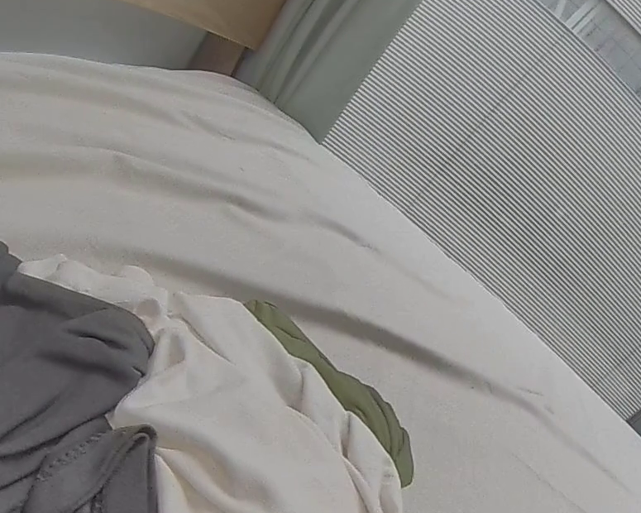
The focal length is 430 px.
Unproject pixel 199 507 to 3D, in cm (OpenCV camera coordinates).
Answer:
(-4.9, 8.9, 14.1)

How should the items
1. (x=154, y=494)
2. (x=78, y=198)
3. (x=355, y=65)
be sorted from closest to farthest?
(x=154, y=494) → (x=78, y=198) → (x=355, y=65)

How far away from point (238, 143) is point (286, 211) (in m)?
0.180

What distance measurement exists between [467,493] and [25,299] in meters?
0.336

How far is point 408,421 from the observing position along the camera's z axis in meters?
0.342

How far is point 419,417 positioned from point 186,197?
310mm

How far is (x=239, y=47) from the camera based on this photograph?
1.058 m

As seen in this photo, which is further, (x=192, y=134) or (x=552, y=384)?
(x=552, y=384)

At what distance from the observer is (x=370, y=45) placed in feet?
3.301

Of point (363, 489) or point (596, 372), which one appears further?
point (596, 372)

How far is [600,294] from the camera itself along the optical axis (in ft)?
3.502

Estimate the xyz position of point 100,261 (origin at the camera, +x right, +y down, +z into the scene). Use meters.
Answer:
(-0.147, -0.003, 0.287)

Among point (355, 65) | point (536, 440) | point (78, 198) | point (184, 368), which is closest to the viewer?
point (184, 368)

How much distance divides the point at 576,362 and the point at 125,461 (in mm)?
1309

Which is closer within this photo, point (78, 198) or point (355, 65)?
point (78, 198)

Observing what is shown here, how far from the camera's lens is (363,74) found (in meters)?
1.040

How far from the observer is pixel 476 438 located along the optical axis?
15.02 inches

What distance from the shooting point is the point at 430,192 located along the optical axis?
1.138m

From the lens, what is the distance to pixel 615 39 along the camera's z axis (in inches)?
36.76

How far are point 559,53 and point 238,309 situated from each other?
3.585 ft

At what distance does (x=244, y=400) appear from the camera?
20.1 cm

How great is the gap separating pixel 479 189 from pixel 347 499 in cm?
104.7

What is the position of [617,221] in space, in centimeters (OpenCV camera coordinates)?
(78.6, -14.4, 101.8)
